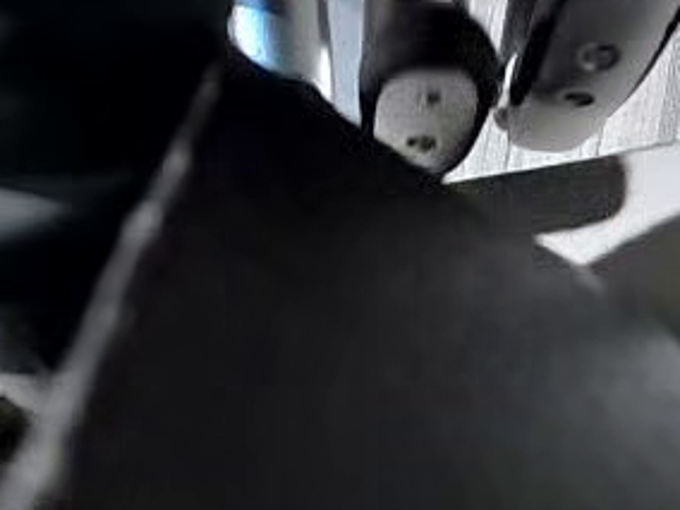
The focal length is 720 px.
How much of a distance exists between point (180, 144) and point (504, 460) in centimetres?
4.1

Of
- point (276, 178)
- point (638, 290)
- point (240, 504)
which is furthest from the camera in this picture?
point (638, 290)

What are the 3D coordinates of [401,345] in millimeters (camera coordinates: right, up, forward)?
(6, -9, 68)

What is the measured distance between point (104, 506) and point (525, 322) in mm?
50

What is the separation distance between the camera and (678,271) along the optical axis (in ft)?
0.35

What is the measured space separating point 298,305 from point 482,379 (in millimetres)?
21

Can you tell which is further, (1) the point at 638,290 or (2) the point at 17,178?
(1) the point at 638,290

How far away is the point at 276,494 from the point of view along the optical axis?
53 mm

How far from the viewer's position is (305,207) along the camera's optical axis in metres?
0.07

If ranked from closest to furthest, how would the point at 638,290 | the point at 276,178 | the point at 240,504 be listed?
the point at 240,504 < the point at 276,178 < the point at 638,290

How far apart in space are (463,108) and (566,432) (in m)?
0.06

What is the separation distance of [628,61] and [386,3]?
38 millimetres

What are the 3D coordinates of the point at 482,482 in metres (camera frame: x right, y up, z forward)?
(0.013, -0.020, 0.064)

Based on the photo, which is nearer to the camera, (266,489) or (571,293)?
(266,489)

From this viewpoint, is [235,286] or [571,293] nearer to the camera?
[235,286]

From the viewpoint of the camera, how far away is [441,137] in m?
0.11

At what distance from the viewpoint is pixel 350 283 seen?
0.07 metres

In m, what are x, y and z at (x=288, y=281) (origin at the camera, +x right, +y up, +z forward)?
(-0.005, -0.002, 0.065)

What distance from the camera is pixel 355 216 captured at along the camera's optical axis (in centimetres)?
7.5

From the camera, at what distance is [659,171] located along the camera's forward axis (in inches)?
4.59

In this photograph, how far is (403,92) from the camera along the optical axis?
0.11 metres

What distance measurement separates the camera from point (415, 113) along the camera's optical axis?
0.366 ft
